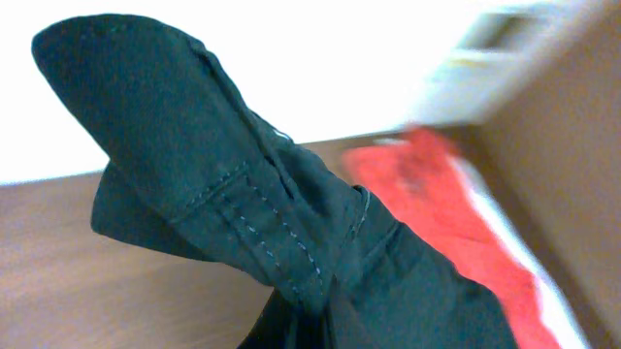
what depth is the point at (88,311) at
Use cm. about 34.3 cm
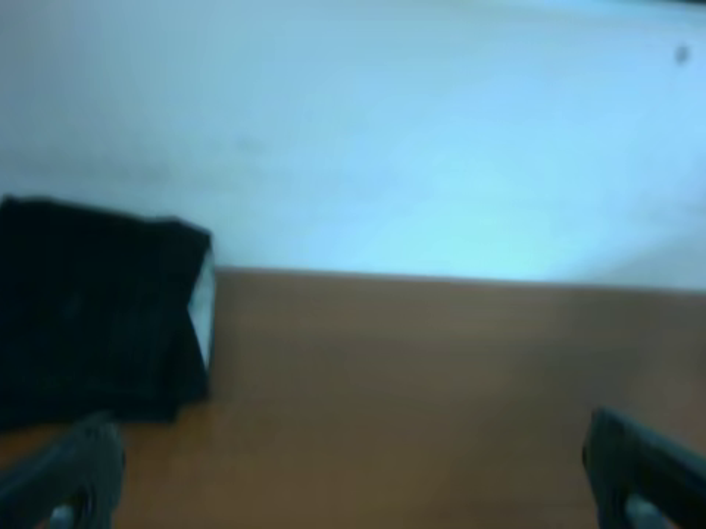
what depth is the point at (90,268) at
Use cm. about 49.5 cm
